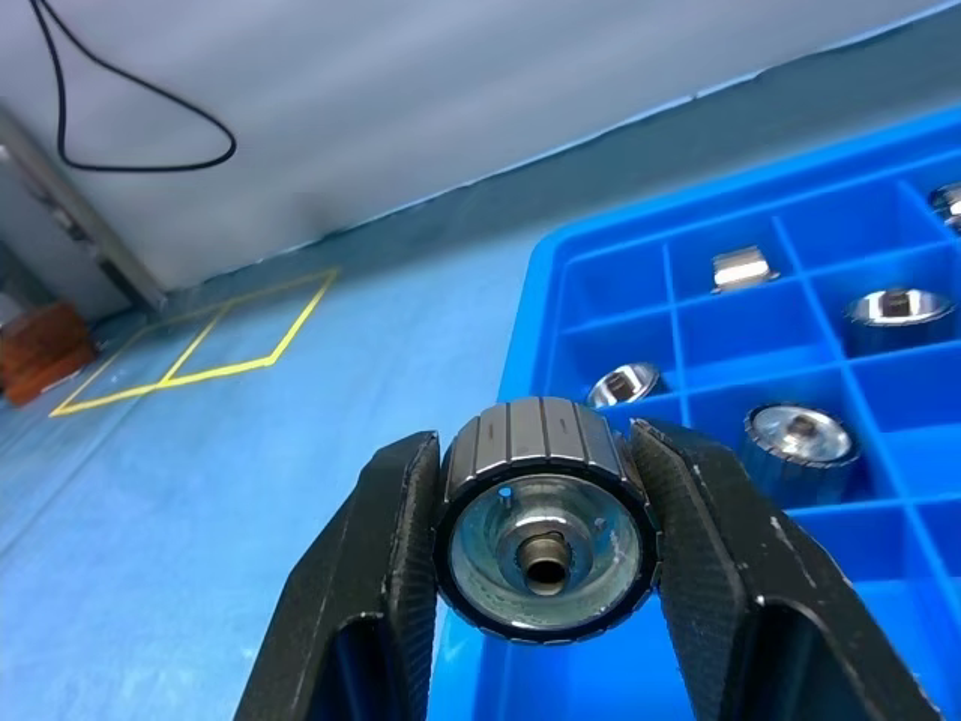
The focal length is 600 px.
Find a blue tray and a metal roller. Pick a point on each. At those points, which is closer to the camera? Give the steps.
Blue tray: at (841, 407), depth ≈ 20.0 cm
Metal roller: at (544, 546), depth ≈ 8.3 cm
Comparison: 8.3 < 20.0
Answer: metal roller
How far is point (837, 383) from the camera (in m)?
0.198
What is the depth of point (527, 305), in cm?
25.7
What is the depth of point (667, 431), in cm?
8.7
